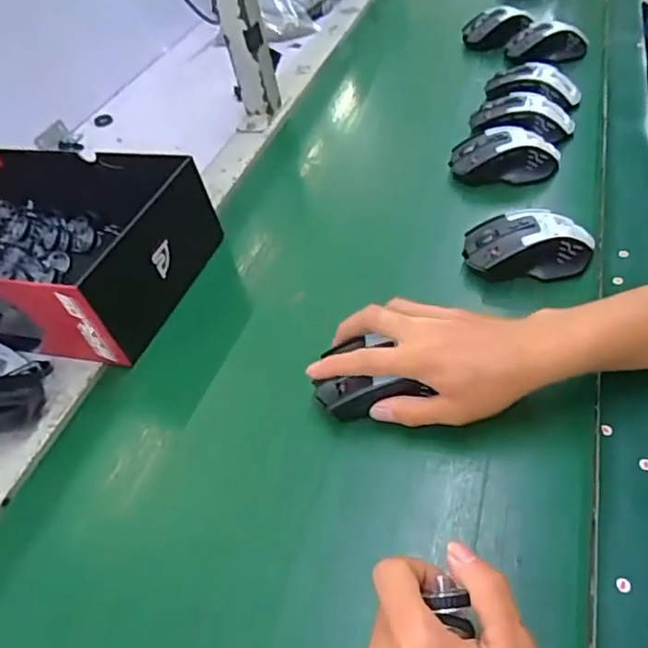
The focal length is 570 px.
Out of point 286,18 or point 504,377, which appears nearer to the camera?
point 504,377

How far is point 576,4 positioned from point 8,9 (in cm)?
86.0

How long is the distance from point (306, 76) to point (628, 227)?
55.2cm

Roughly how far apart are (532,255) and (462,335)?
0.151 m

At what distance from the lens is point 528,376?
366mm

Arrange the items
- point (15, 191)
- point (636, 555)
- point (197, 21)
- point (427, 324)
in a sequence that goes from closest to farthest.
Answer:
point (636, 555)
point (427, 324)
point (15, 191)
point (197, 21)

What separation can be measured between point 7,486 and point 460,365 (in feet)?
1.120

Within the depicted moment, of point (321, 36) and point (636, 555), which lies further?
point (321, 36)

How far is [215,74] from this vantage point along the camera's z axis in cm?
92.2

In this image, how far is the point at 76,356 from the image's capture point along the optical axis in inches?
20.94

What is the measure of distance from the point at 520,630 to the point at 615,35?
841mm

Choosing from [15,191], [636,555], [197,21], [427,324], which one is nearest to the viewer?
[636,555]

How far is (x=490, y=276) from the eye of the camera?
0.497m

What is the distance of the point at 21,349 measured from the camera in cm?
55.8

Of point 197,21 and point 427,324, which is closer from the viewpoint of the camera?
point 427,324

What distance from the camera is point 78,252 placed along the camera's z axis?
0.643 m

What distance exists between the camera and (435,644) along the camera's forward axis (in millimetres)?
233

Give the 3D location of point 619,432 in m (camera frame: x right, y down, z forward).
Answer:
(0.208, 0.076, 0.367)

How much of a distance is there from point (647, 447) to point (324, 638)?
27.4 cm

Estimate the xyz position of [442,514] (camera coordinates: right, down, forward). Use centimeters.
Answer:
(8.0, 12.5, 35.6)

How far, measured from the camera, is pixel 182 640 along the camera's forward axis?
406mm

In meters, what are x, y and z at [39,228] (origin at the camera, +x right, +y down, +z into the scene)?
(-0.286, -0.093, 0.652)

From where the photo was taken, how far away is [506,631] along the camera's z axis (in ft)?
0.780
